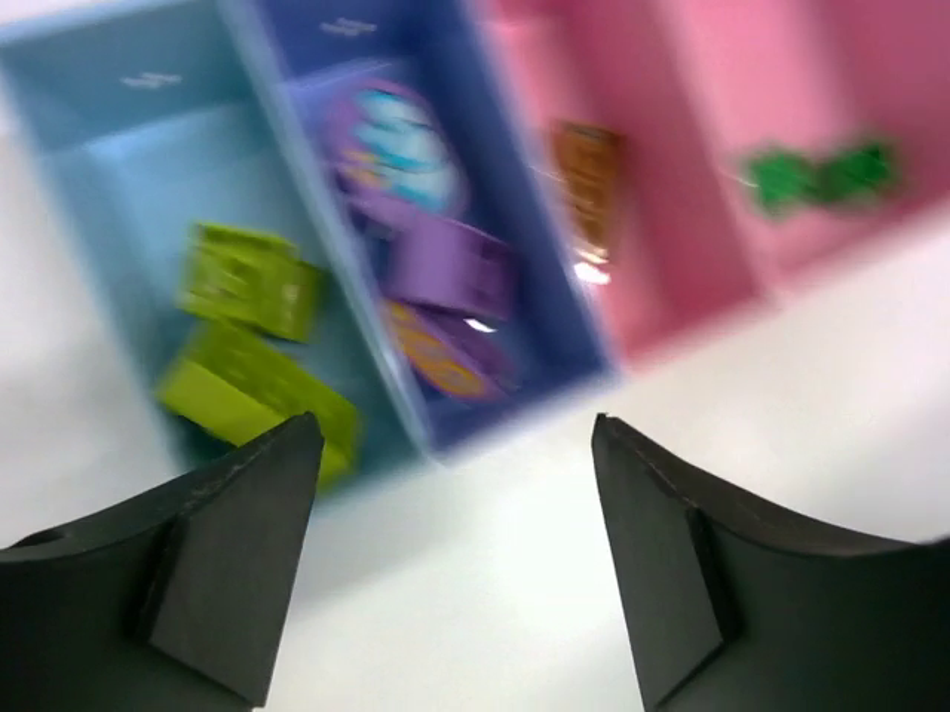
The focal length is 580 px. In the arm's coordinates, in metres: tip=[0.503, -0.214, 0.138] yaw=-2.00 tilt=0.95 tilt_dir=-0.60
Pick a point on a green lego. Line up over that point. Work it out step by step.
Green lego: pixel (232, 384)
Going straight down, the gripper lands at: (428, 420)
Offset right in the image ~ -0.063 m
Offset up in the image ~ 0.012 m
Image right, in the arm's axes = (cos(yaw), sin(yaw)) = (cos(-2.00), sin(-2.00)) = (-0.416, -0.909)
Image up, in the arm's axes = (-sin(yaw), cos(yaw)) = (0.909, -0.416)
Move = offset right * image right + offset up * image up = -0.063 * (-0.416, -0.909) + 0.012 * (0.909, -0.416) = (0.037, 0.052) m
Goal = tip + move = (0.503, -0.214) + (0.037, 0.052) = (0.540, -0.162) m
Distance to move = sqrt(0.037**2 + 0.052**2) = 0.064 m
Already lined up (within 0.02 m)? 0.064 >= 0.02, so no
